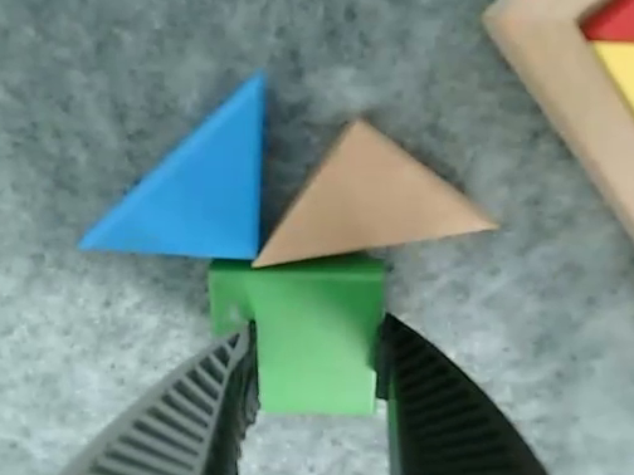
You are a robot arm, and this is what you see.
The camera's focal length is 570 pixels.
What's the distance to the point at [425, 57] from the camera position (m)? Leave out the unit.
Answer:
0.10
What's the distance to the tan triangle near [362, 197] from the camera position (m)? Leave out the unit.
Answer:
0.10
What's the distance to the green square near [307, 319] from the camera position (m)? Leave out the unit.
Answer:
0.11
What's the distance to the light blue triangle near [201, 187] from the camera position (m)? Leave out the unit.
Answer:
0.10
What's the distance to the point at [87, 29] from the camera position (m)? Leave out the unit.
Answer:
0.09
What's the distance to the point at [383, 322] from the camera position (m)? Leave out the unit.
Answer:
0.11
